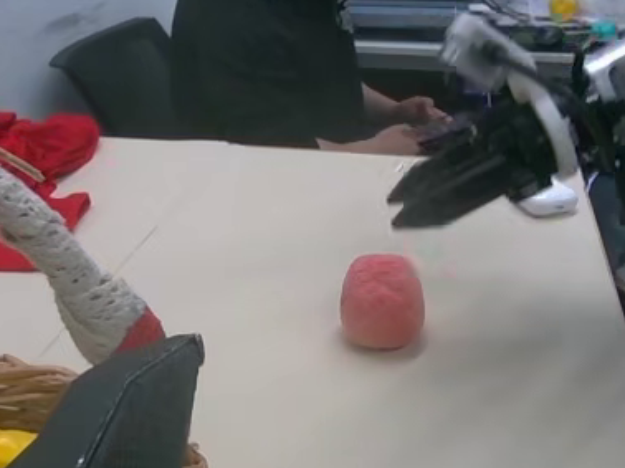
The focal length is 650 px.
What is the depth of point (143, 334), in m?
0.20
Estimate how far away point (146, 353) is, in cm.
8.7
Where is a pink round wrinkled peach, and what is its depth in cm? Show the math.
Pixel: (381, 303)
Opposite edges: (382, 255), (382, 349)
Span in pixels = 349 − 255 = 94 px
Actual span ≈ 6.2 cm
Distance = focal length × actual span / span in pixels = 650 × 6.2 / 94 = 42.9 cm
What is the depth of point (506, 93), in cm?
35.5
